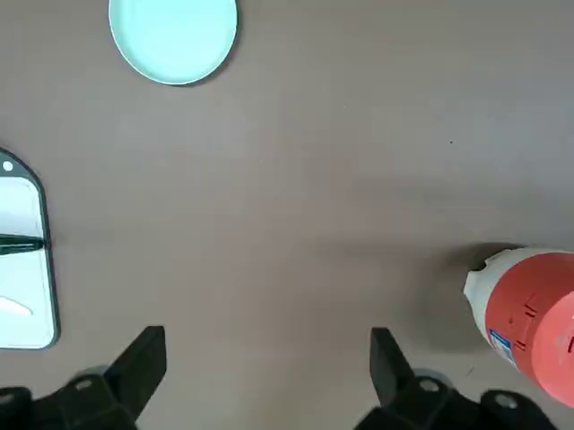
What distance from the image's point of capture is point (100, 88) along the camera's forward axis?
20.94 inches

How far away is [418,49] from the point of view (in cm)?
50.8

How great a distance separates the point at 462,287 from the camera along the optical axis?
57.5 centimetres

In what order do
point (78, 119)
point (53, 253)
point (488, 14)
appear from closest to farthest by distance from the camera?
1. point (488, 14)
2. point (78, 119)
3. point (53, 253)

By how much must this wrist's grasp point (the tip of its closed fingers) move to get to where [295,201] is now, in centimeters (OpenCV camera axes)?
(1.9, -8.1, 40.0)

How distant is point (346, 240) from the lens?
0.56 metres

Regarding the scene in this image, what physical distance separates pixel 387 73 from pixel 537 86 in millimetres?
223

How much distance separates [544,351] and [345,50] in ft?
1.54

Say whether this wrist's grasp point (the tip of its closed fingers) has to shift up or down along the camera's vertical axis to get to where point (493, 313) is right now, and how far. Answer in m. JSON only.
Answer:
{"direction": "down", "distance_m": 0.077}

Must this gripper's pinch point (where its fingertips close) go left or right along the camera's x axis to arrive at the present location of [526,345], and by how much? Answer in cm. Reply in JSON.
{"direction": "right", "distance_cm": 29.2}

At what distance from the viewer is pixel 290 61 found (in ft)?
1.69

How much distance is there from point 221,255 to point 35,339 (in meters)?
0.37

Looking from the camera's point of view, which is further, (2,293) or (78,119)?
(2,293)

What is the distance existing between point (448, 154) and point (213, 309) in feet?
1.50

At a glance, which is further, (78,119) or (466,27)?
(78,119)

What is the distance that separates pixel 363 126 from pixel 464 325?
375 mm

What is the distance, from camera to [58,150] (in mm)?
552

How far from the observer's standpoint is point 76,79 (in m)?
0.53

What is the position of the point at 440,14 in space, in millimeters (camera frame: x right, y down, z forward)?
(220, -297, 498)

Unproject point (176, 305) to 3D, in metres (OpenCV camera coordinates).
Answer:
(-0.193, 0.148, 0.596)

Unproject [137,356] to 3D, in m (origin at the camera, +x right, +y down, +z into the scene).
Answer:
(-0.050, 0.045, 0.115)

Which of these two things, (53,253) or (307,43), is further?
(53,253)

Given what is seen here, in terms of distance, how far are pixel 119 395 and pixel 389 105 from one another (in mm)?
518

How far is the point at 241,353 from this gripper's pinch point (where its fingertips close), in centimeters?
49.5

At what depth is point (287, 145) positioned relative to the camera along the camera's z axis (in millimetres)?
540

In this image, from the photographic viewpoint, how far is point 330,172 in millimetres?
546

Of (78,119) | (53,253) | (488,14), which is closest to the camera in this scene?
(488,14)
